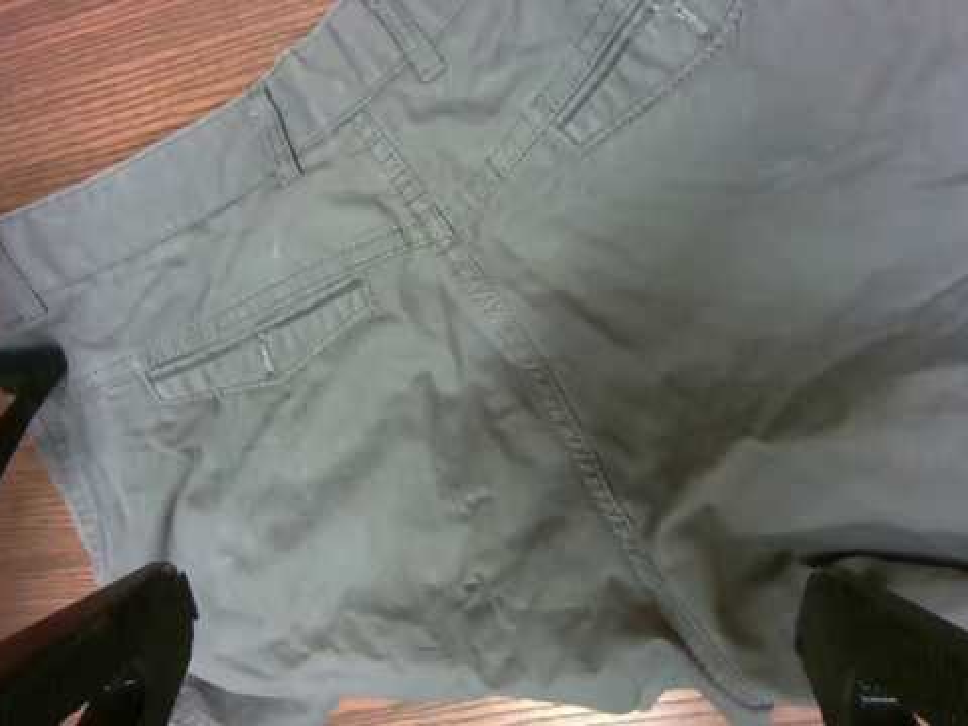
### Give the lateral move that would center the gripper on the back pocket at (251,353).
4.9 in to the left

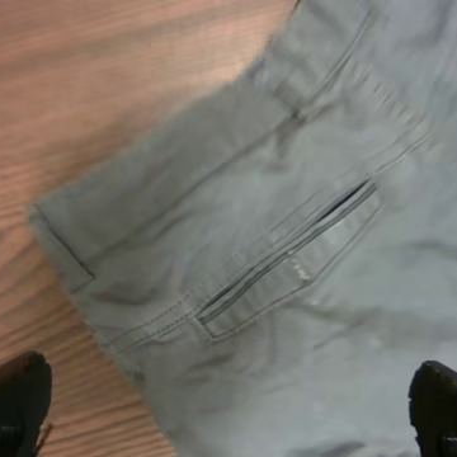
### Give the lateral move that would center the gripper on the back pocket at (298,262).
1.6 in to the right

